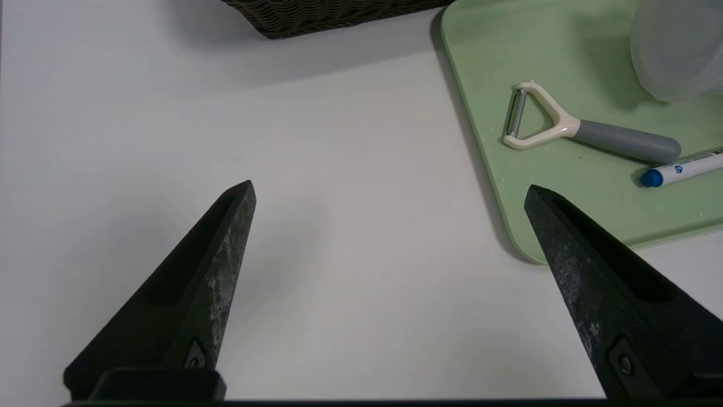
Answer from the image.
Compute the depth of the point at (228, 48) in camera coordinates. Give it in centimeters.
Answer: 36.0 cm
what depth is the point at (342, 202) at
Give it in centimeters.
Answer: 31.6 cm
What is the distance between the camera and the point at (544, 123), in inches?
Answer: 13.0 in
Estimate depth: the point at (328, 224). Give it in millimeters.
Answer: 311 mm
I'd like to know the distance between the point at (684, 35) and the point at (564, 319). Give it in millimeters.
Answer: 246 mm
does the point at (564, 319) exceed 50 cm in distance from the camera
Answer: No
